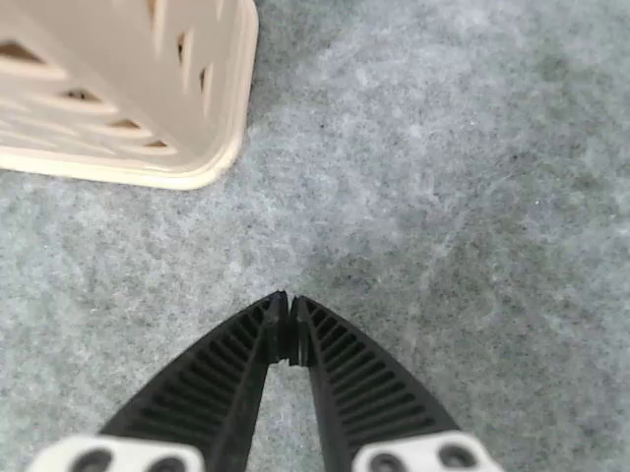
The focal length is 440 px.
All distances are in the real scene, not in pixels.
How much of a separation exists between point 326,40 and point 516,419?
0.429ft

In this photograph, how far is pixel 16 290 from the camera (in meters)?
0.142

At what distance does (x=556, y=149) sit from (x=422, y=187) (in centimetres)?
4.3

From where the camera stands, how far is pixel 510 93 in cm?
14.0

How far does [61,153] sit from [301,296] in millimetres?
86

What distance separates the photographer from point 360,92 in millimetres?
142

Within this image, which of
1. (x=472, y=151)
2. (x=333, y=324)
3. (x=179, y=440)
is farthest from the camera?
(x=472, y=151)

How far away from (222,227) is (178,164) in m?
0.024

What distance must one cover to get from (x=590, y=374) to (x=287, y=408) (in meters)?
0.090

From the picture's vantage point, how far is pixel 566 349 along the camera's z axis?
132 millimetres

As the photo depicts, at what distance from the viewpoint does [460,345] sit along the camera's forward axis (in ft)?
0.439

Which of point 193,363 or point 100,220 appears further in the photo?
point 100,220

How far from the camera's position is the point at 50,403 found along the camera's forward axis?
0.138 m

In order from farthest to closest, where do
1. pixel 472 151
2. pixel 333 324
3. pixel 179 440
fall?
pixel 472 151 → pixel 333 324 → pixel 179 440

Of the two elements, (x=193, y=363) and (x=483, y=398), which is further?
(x=483, y=398)

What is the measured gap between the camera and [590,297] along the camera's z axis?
134mm

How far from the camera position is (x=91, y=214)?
14.3 cm

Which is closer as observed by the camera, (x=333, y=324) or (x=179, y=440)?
(x=179, y=440)

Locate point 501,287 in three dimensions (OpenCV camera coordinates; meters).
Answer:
(0.054, 0.016, 0.135)

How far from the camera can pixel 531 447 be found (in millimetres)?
130

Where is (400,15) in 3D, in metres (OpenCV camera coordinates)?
(0.024, -0.071, 0.144)

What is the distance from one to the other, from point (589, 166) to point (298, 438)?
121mm

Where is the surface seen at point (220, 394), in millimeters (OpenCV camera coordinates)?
(-20, 30, 85)
